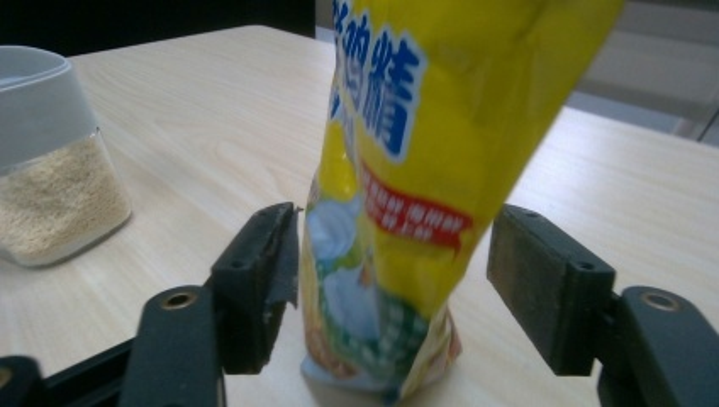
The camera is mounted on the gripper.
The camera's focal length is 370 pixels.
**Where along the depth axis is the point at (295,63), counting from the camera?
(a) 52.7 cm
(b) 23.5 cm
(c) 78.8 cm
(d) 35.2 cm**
a

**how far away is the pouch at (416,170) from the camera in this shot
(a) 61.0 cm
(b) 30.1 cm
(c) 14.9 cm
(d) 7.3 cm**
d

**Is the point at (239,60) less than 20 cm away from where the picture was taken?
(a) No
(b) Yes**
a

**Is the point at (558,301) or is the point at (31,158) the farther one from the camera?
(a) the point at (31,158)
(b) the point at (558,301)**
a

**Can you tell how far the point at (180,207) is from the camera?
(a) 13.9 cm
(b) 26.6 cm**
b

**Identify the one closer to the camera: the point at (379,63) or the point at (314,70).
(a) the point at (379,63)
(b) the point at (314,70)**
a

